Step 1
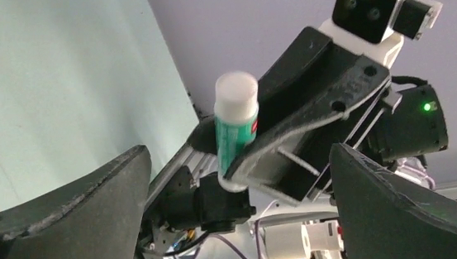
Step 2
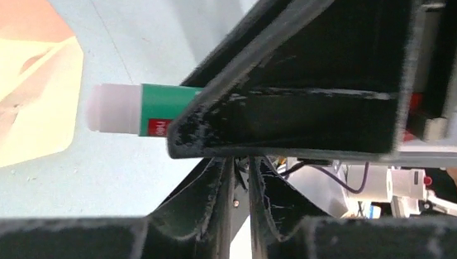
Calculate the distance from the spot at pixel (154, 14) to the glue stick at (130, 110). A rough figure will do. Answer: roughly 13 in
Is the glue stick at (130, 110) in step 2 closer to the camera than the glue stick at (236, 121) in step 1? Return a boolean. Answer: true
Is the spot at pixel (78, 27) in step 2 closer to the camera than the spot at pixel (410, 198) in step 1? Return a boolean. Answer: false
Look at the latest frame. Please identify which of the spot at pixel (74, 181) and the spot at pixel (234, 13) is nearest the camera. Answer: the spot at pixel (74, 181)
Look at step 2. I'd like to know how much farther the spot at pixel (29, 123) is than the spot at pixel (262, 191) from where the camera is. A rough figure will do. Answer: roughly 8 in
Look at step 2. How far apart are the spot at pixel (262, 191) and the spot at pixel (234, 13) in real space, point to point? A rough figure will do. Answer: roughly 19 in
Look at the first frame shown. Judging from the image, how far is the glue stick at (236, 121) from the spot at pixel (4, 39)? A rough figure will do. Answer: roughly 15 in
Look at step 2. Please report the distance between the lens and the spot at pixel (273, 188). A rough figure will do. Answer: roughly 4 in
